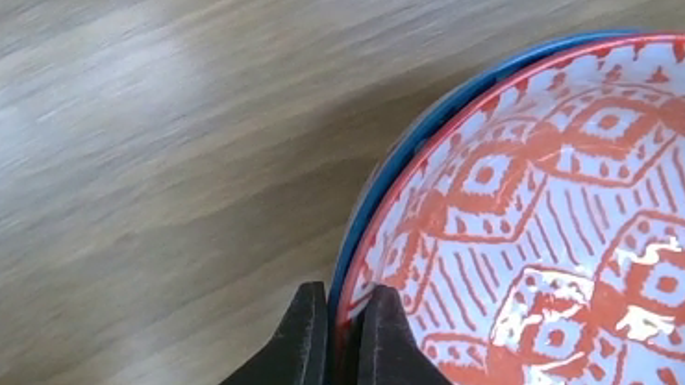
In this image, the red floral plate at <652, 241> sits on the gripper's right.
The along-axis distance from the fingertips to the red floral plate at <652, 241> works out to 0.024 m.
